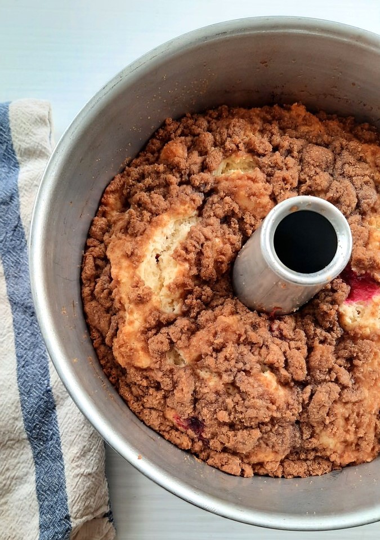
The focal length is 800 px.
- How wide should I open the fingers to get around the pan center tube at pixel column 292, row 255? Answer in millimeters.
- That'd be about 44 millimeters.
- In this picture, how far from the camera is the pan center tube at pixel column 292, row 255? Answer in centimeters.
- Roughly 41.8 centimeters from the viewpoint.
